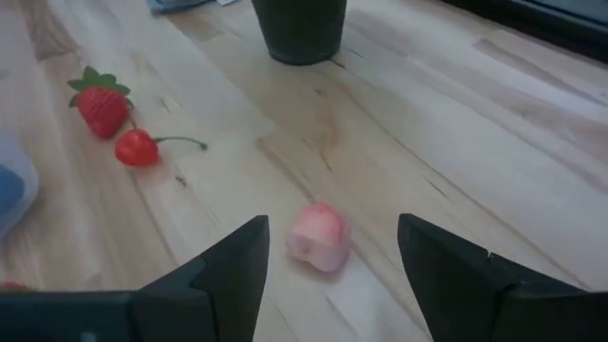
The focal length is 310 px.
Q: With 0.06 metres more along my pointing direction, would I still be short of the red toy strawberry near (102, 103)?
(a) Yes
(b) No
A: a
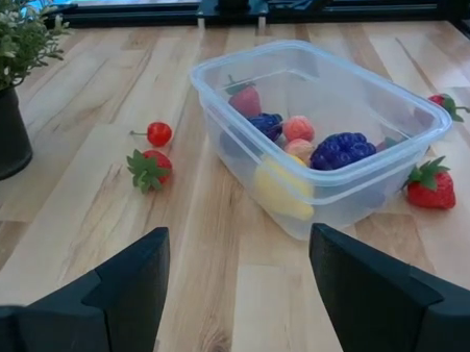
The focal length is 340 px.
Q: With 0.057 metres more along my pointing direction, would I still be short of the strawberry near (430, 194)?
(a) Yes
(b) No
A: a
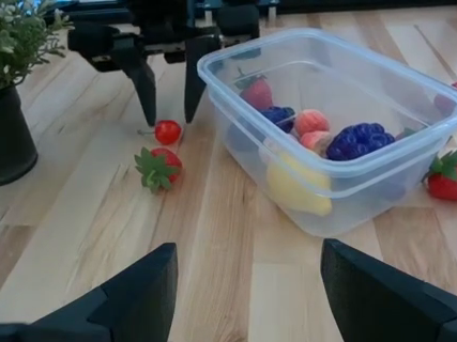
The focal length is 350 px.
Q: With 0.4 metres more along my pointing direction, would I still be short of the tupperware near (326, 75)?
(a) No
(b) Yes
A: a
